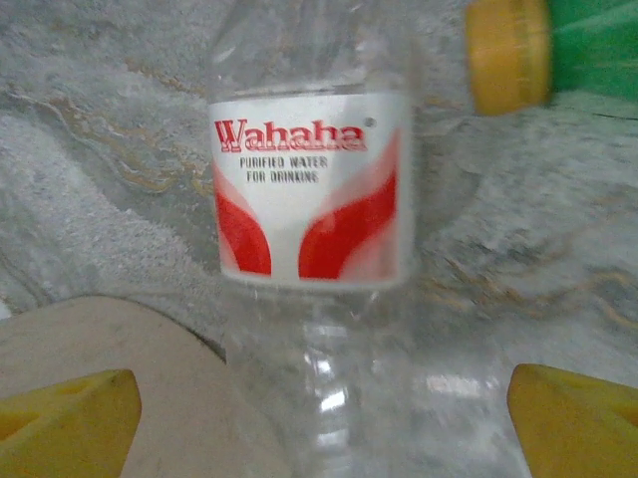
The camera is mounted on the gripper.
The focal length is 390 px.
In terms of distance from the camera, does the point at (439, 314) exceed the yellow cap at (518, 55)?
yes
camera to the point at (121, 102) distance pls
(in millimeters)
187mm
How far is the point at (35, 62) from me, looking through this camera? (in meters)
0.200m
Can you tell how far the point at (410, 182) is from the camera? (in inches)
4.0in
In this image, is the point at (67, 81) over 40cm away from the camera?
no
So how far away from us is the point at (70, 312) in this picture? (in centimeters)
20.3cm
